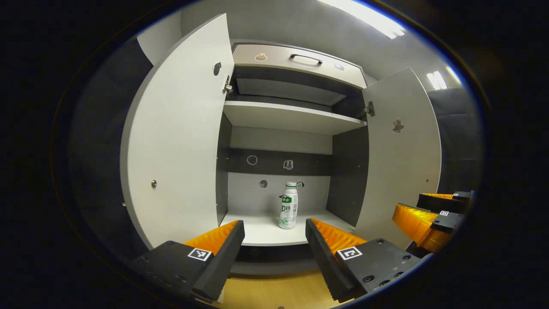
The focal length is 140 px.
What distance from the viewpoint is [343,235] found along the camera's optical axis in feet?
0.309

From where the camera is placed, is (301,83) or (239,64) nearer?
(239,64)

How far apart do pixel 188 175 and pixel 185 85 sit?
15.2 cm

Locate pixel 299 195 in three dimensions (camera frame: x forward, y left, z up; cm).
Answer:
(62.8, -12.3, -21.4)

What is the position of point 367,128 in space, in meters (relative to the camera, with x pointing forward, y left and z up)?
(0.402, -0.340, 0.117)

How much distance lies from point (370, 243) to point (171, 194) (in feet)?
0.698

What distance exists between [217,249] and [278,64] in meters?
0.510

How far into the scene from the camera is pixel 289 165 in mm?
622

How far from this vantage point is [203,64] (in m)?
0.159

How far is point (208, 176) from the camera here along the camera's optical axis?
0.891ft

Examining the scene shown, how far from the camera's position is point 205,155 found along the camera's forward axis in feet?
0.826

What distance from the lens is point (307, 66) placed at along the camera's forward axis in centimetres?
36.4

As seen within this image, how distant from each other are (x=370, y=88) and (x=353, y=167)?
1.174ft

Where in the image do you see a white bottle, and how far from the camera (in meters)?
(288, 206), 0.435 meters

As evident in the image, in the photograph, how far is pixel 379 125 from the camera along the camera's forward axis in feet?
1.076

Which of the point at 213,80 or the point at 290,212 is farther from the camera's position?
the point at 290,212

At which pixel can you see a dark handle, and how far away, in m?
[305, 58], 0.365 m

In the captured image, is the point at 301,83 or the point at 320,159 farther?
the point at 320,159

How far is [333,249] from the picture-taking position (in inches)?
2.96
